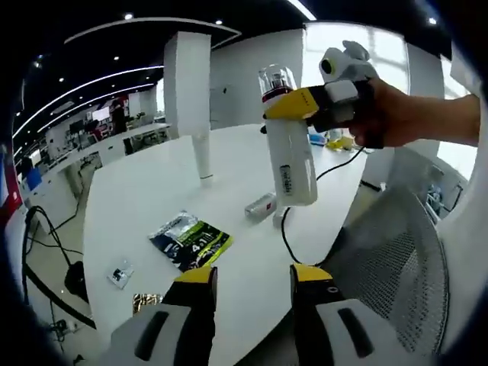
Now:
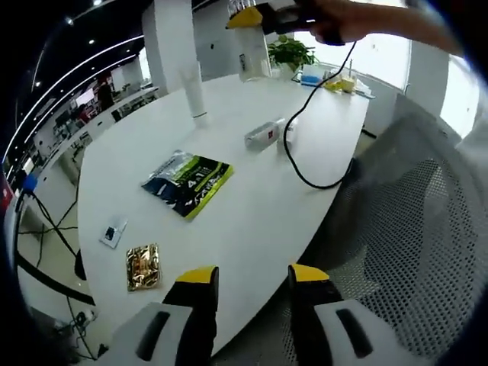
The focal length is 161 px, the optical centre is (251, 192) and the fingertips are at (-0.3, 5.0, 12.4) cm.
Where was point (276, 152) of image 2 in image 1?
[272, 225]
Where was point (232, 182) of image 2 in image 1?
[231, 251]
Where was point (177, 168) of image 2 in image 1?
[183, 229]
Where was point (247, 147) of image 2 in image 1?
[246, 217]
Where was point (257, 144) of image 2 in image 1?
[255, 217]
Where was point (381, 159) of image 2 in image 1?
[368, 229]
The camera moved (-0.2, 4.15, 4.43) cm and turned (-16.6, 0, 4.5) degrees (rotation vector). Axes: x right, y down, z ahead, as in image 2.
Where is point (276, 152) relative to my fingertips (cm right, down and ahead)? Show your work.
In image 1: (272, 225)
Lens distortion: too large to triangulate
Estimated depth ~ 29.8 cm
Right of the camera ~ 4.7 cm
Down from the camera ~ -7.6 cm
Offset = (right, down, depth) - fingertips = (4.7, -7.6, 29.8) - (-0.3, 5.0, 12.4) = (5.0, -12.6, 17.4) cm
Between the fingers? no
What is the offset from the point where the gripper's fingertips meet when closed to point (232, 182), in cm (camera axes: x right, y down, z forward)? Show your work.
In image 1: (231, 251)
Lens distortion: too large to triangulate
Estimated depth ~ 25.2 cm
Right of the camera = (x - centre x) * depth / focal length = (232 - 251) * 25.2 / 161 = -3.0 cm
Down from the camera = (y - centre y) * depth / focal length = (182 - 192) * 25.2 / 161 = -1.6 cm
Offset = (right, down, depth) - fingertips = (-3.0, -1.6, 25.2) - (-0.3, 5.0, 12.4) = (-2.7, -6.6, 12.8) cm
Between the fingers? no
